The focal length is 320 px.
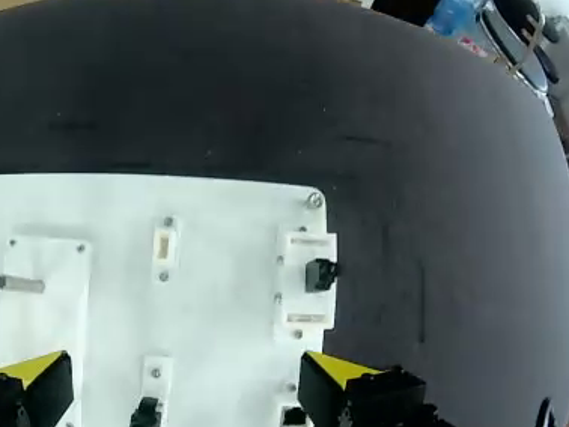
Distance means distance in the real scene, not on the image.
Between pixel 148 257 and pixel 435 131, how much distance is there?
0.26m

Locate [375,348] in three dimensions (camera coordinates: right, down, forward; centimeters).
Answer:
(6.5, 8.6, 19.4)

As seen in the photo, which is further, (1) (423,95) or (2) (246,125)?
(1) (423,95)

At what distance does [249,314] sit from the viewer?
0.17 m

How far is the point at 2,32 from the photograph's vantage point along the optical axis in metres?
0.19

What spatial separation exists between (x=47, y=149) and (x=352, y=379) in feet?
0.75

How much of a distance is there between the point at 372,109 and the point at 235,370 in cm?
21.6

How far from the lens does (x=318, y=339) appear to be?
17.6 cm

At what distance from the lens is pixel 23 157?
0.555 ft

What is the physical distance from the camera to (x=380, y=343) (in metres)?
0.20

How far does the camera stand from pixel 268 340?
0.17 metres

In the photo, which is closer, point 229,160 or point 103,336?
point 103,336

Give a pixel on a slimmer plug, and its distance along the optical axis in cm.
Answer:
(143,421), 10.7 cm

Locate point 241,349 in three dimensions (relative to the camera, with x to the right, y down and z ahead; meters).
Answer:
(-0.021, 0.075, 0.165)

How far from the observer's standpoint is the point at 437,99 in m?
0.27

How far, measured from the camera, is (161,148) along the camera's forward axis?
19.5 cm

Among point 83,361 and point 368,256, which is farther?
point 368,256

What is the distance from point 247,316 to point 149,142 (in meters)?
0.13
